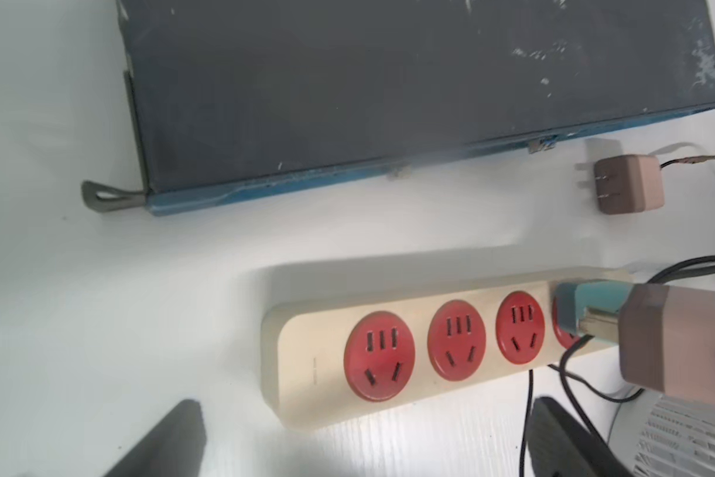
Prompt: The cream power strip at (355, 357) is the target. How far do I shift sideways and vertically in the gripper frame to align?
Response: left 0.2 inches, then down 2.1 inches

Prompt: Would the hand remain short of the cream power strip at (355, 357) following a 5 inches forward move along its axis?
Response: nope

